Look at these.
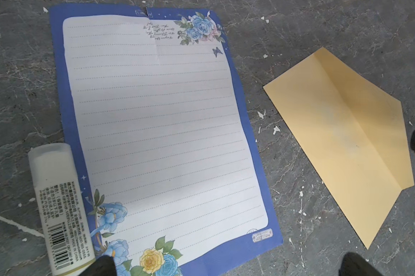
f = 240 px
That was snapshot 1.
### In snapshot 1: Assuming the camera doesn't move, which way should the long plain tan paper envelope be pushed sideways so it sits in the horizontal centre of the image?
Left.

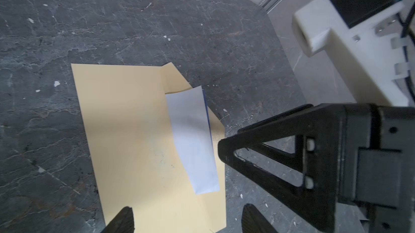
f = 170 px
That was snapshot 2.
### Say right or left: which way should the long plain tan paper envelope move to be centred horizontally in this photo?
Right.

